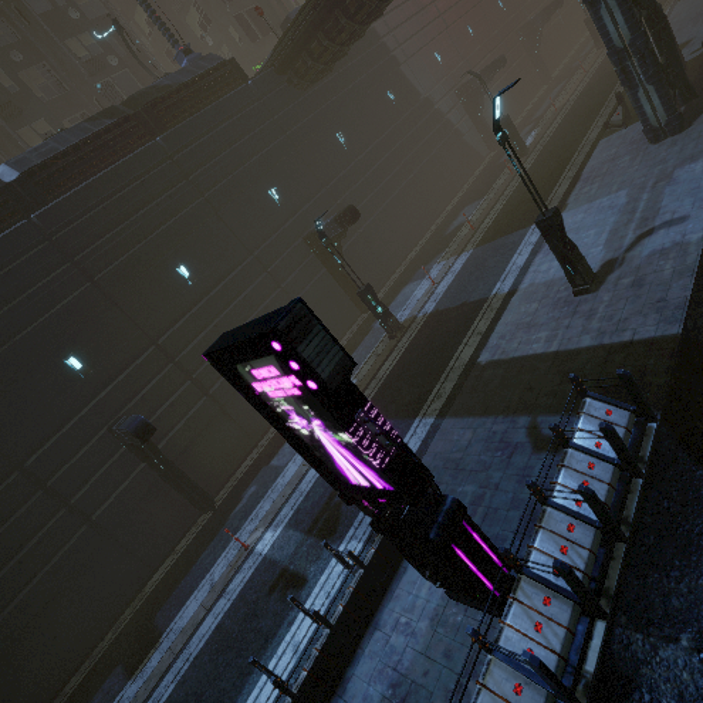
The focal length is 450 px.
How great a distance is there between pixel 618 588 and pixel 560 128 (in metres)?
26.6

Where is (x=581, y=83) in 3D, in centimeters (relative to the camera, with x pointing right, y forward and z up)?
(1542, 3152, 1813)

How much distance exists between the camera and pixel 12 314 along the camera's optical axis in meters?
14.5

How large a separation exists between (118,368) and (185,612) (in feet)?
28.4

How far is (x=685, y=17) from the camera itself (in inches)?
1073

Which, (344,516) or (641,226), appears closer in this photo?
(344,516)

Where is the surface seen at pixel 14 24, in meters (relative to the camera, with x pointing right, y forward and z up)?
(-19.67, 25.55, 19.06)

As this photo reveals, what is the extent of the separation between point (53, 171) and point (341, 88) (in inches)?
619

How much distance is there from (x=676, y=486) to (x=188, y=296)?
54.9ft

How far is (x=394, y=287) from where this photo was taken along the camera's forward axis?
77.8 ft

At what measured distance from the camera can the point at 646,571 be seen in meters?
6.97

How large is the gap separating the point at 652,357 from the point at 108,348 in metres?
16.5

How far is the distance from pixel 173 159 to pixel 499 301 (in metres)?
14.3

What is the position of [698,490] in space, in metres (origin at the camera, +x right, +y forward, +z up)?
(5.65, 7.74, -2.28)

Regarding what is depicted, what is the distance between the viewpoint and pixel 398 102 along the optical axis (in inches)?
1102

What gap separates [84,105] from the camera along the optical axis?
2729 centimetres

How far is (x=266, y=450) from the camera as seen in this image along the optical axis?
1820 centimetres

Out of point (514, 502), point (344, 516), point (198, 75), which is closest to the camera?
point (514, 502)

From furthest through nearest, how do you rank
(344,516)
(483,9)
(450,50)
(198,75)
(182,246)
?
1. (483,9)
2. (450,50)
3. (198,75)
4. (182,246)
5. (344,516)

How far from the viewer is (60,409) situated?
49.7 ft

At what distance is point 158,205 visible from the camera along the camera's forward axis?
17928mm

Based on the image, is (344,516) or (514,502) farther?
(344,516)

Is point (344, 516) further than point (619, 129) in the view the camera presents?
No
